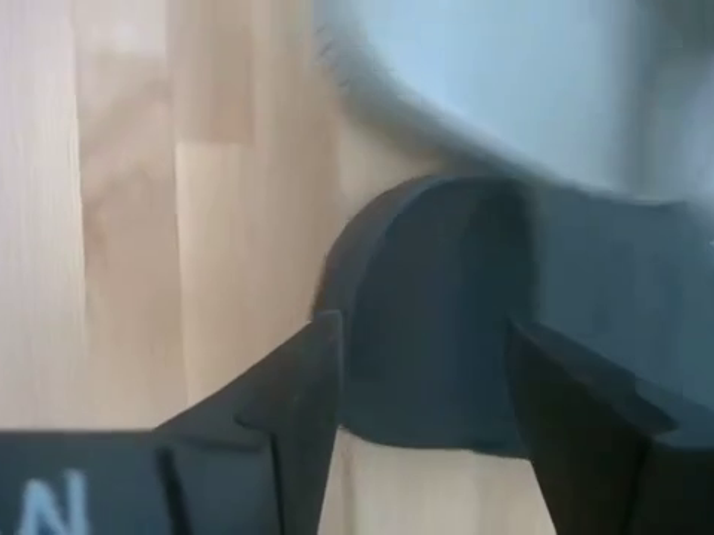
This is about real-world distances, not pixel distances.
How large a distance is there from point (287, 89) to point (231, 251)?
110mm

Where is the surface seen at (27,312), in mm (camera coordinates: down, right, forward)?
(23, -164, 244)

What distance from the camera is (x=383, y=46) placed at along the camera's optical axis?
0.475 feet

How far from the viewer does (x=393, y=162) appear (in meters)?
0.34

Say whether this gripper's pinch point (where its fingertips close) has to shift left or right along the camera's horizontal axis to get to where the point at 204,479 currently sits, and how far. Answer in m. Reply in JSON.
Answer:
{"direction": "left", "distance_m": 0.029}

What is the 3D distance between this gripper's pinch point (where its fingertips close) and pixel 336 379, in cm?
2.0

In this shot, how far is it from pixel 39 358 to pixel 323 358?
21.9 centimetres

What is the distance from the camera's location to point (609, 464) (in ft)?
0.21

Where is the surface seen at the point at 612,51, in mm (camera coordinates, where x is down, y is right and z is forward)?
(-87, 102, 189)

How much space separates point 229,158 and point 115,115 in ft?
0.21

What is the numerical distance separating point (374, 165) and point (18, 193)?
0.673 feet

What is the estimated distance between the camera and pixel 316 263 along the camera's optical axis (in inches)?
12.35

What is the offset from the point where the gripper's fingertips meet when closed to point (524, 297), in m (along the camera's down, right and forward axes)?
(-0.008, 0.045, 0.059)

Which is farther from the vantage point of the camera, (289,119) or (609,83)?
(289,119)

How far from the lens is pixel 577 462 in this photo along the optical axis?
7.3cm

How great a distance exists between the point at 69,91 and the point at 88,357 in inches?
5.50

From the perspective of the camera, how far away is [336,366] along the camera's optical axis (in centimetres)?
10.2

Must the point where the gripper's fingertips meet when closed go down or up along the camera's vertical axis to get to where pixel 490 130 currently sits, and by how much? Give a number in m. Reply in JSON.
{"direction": "up", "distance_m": 0.064}

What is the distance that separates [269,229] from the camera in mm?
301

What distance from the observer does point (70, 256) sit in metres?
0.25

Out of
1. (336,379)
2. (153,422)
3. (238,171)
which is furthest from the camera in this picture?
(238,171)

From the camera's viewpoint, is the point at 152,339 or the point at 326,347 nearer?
the point at 326,347

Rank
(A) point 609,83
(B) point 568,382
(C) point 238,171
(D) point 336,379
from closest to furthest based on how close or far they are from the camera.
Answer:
(B) point 568,382, (D) point 336,379, (A) point 609,83, (C) point 238,171

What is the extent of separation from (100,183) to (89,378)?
10.3cm

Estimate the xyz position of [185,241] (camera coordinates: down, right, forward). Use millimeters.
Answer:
(-15, -98, 279)

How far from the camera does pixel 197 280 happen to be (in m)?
0.28
